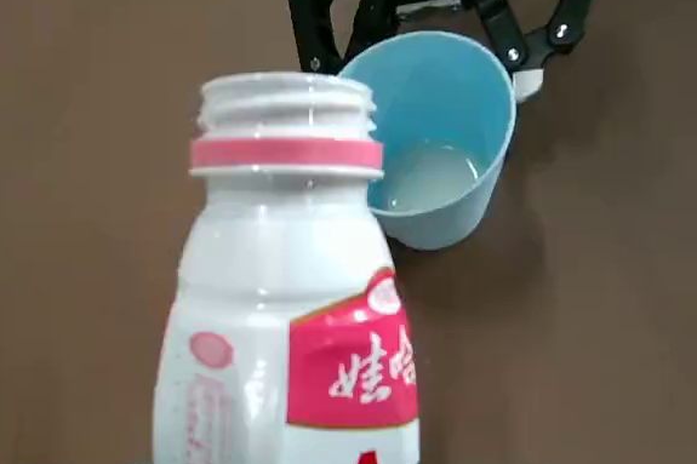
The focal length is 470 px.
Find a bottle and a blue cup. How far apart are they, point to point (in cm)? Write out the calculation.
Bottle: at (286, 424), depth ≈ 8.4 cm
Blue cup: at (445, 115), depth ≈ 22.1 cm
Gap in the image plane ≈ 12.4 cm
Depth gap = 22.1 − 8.4 = 13.7 cm
Distance = √(gap in the image plane² + depth gap²) = √(12.4² + 13.7²) = 18.5 cm
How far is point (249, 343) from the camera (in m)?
0.085
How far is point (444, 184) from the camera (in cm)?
24.3
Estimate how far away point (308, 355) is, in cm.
8.4
